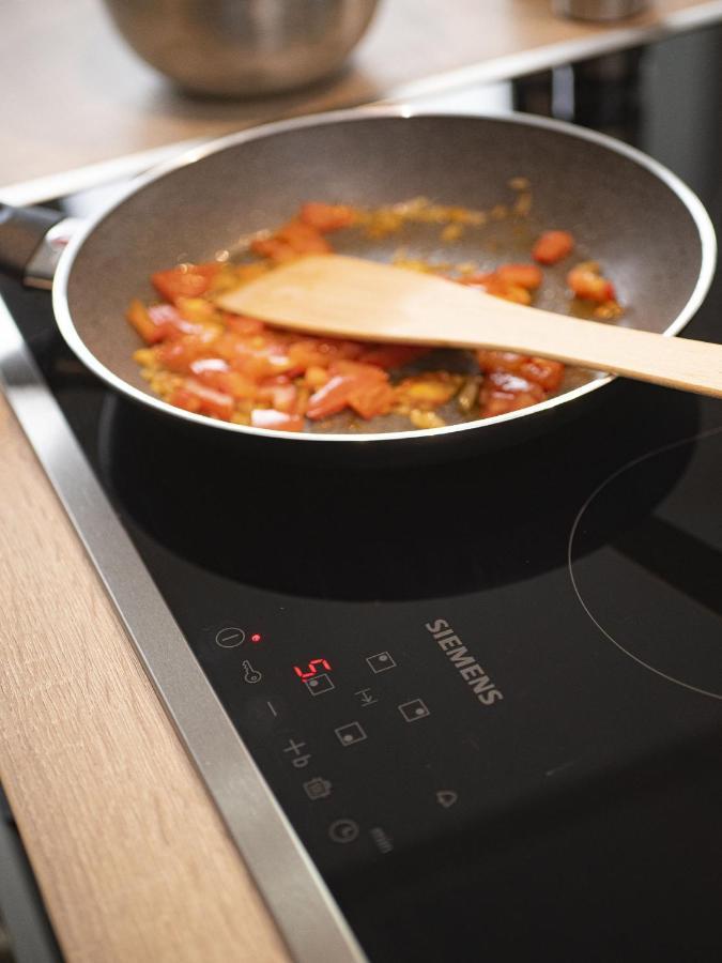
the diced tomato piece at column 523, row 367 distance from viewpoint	636 mm
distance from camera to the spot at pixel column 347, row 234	736 mm
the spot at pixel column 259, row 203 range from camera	739 mm
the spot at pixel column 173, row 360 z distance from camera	657 mm
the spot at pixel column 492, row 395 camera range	629 mm
